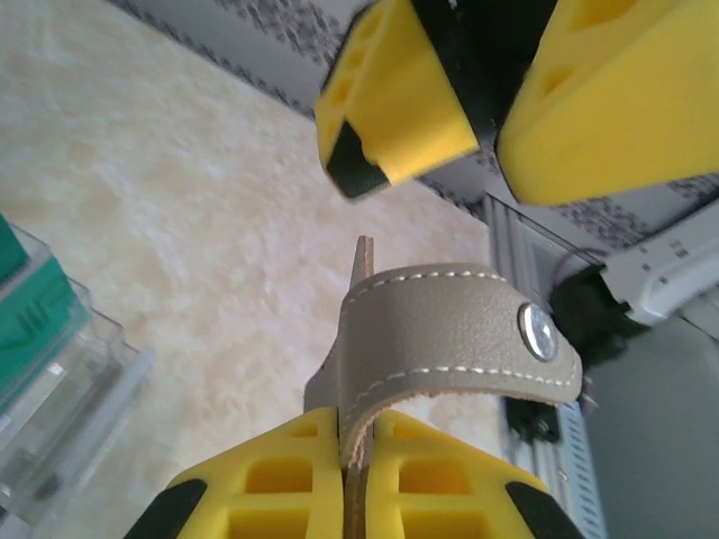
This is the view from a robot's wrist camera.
The point at (202,259) — depth? Answer in cm. Answer in a sentence.
Answer:
That's 40cm.
Along the viewing direction, how far away is the credit cards at (34,320)? Answer in cm. Answer in a sentence.
Answer:
Its depth is about 24cm.
The point at (688,246) further away than the point at (194,58)?
Answer:
No.
Along the viewing direction, how far away is the point at (111,401)? Answer in cm. Tell me briefly.
Answer:
About 25cm.
